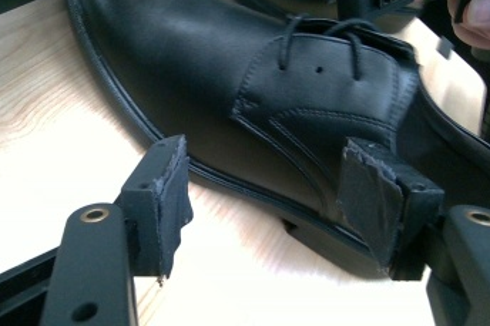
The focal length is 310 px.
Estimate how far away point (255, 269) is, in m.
0.18
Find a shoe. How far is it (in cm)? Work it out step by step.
Position in the image: (289, 94)
Endpoints: (241, 191), (352, 20)
Span in pixels = sqrt((352 - 241)^2 + (191 - 20)^2) = 204 px
Real span ≈ 10.5 cm
Distance from the camera = focal length * real span / span in pixels = 310 * 10.5 / 204 = 16.0 cm
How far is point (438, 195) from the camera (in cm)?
7.3
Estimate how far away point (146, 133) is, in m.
0.18
